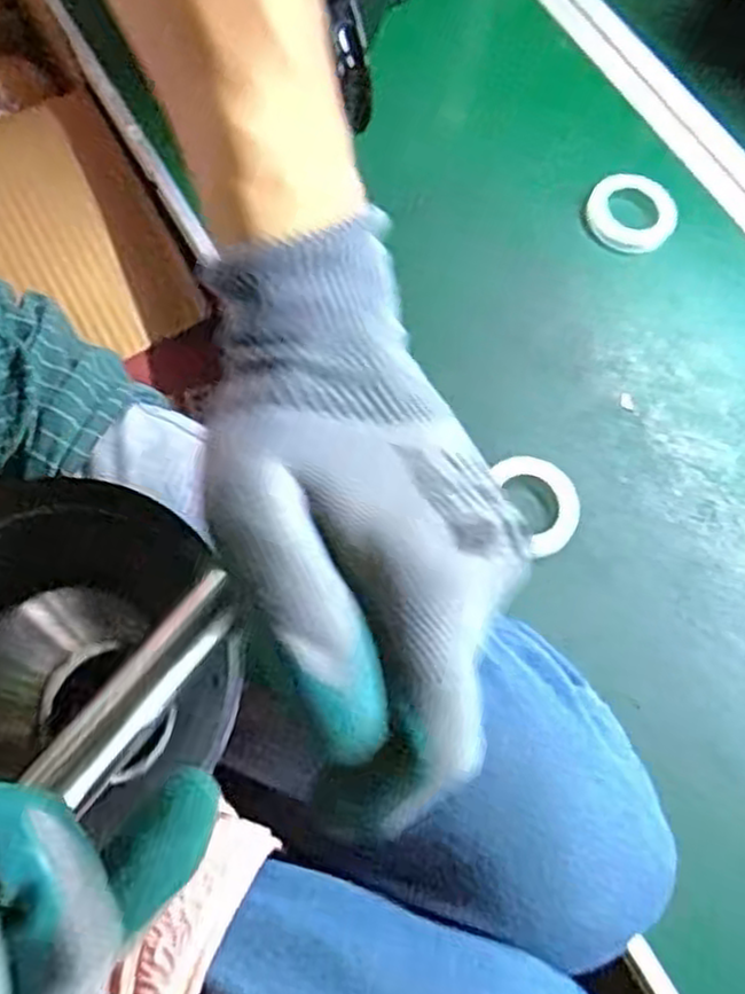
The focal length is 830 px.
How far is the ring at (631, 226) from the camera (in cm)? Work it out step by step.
Opposite edges: (581, 214), (678, 214)
True size ≈ 6.6 cm
Size in the image = 678 − 581 = 97 px
Distance = focal length × true size ÷ size in the image = 830 × 6.6 ÷ 97 = 56.5 cm
